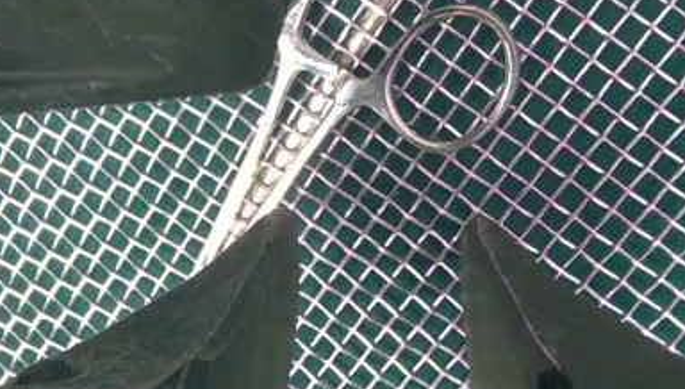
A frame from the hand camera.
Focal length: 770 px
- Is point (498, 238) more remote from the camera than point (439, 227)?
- No
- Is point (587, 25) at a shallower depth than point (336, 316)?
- Yes
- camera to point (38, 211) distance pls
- About 7.5 inches
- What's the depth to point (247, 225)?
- About 7.0 inches
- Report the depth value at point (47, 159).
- About 7.3 inches
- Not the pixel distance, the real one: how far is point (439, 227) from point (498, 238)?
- About 1.6 inches
